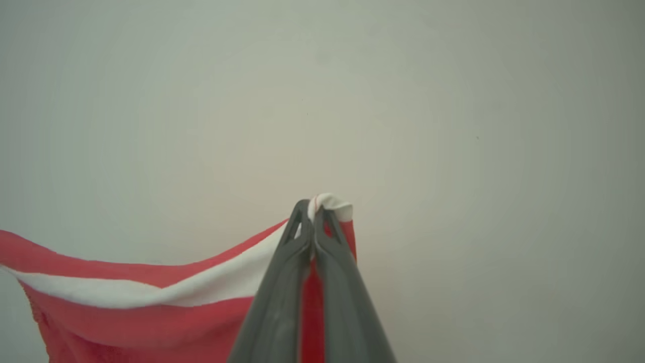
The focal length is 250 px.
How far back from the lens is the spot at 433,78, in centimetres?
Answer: The camera is 31.8 centimetres from the spot at 433,78.
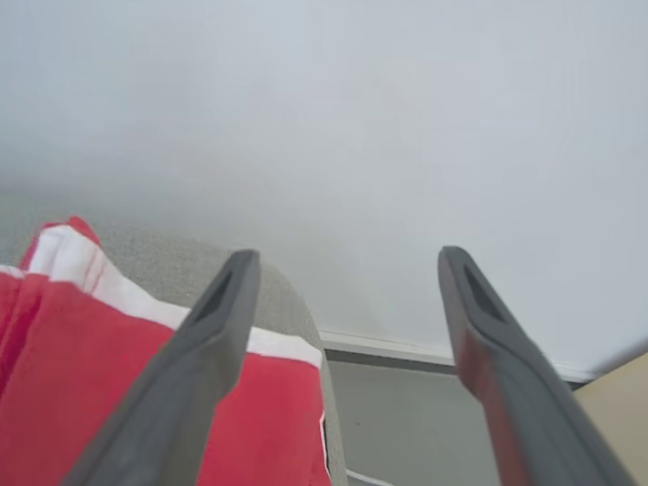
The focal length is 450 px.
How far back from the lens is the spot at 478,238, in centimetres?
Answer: The camera is 49.1 centimetres from the spot at 478,238.
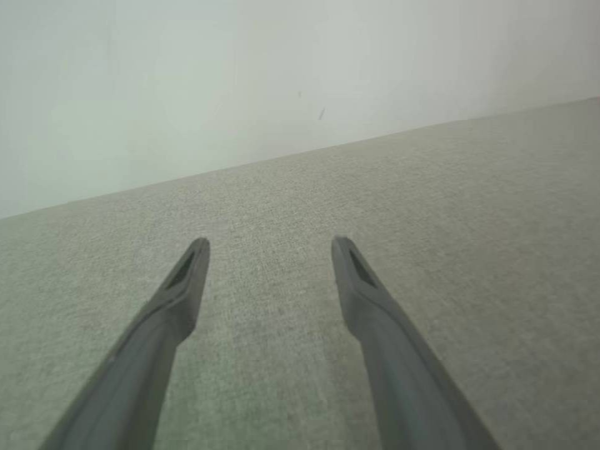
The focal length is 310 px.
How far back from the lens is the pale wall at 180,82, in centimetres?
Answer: The camera is 40.7 centimetres from the pale wall at 180,82.
